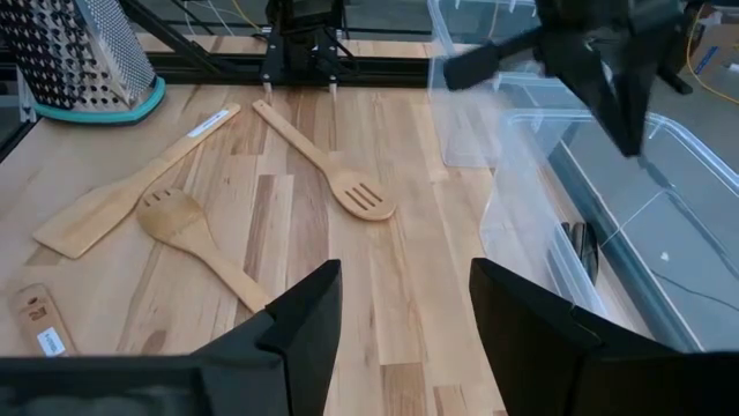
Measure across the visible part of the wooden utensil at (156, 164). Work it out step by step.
True span ~ 29.9 cm
Edges: (52, 247), (232, 104)
Span in the image = sqrt((232 - 52)**2 + (247 - 104)**2) = 230 px
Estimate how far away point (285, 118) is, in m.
0.58
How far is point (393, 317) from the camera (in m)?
0.37
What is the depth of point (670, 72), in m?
2.72
